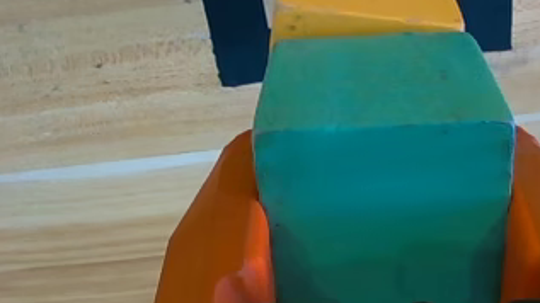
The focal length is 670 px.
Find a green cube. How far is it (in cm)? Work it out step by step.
Position in the image: (380, 160)
Edge pixels: (259, 183), (511, 170)
Span in pixels = √((511 − 259)² + (183 − 170)²) = 252 px
Real span ≈ 4.1 cm
Distance from the camera = focal length × real span / span in pixels = 670 × 4.1 / 252 = 10.9 cm
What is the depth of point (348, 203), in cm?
11.2
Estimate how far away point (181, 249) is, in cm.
10.3
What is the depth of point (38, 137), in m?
0.25
